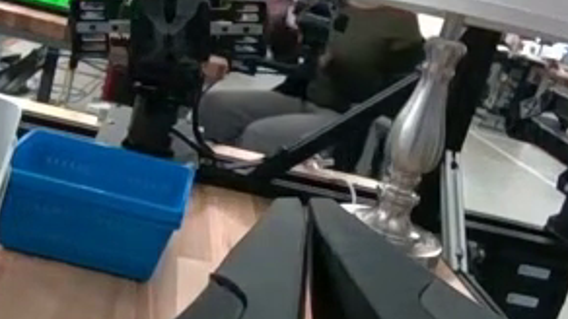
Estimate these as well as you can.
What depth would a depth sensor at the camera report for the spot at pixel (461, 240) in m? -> 0.759 m.
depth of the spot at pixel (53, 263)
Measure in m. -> 0.501 m.
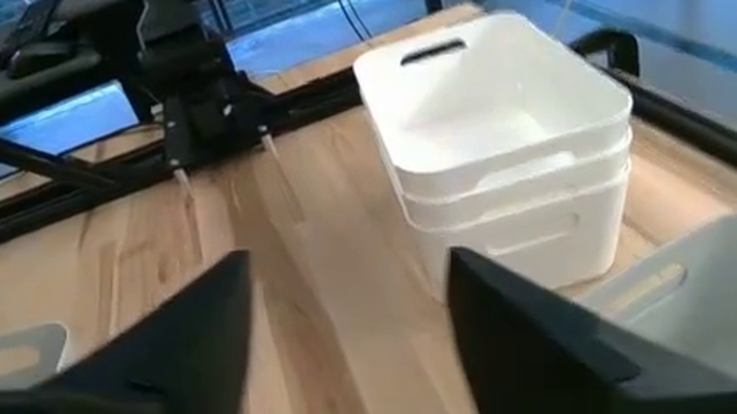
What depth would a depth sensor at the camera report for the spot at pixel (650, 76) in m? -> 2.180 m.
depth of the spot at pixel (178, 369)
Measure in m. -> 0.061 m.
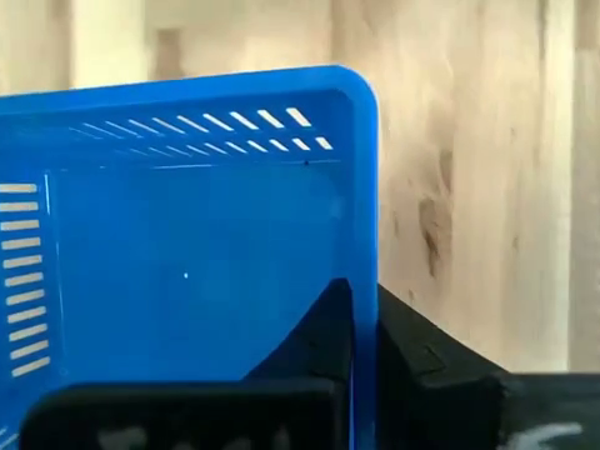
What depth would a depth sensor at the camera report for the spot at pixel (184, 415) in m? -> 0.035 m.
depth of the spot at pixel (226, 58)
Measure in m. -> 0.182 m.
